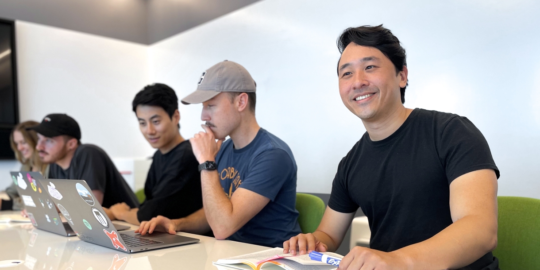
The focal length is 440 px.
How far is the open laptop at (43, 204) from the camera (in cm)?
185.5
